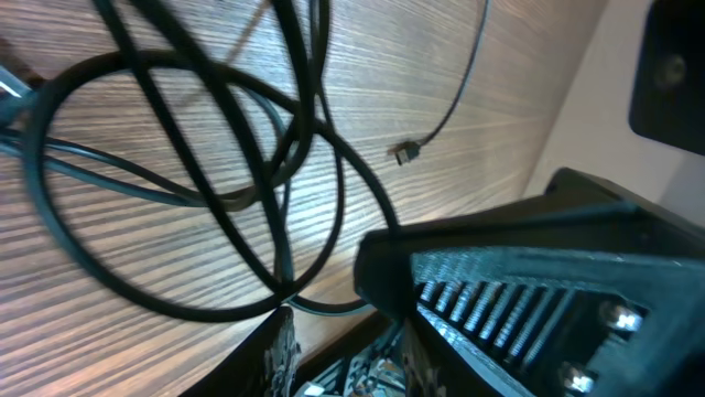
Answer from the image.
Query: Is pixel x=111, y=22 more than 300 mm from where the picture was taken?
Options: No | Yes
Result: No
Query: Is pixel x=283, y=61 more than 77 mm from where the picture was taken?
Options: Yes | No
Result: Yes
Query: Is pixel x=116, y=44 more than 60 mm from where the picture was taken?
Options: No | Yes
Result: Yes
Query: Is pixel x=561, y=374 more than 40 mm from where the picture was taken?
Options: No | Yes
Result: Yes
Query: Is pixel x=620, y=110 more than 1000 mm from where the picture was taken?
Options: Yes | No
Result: No
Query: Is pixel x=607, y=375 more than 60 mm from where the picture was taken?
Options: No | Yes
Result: Yes
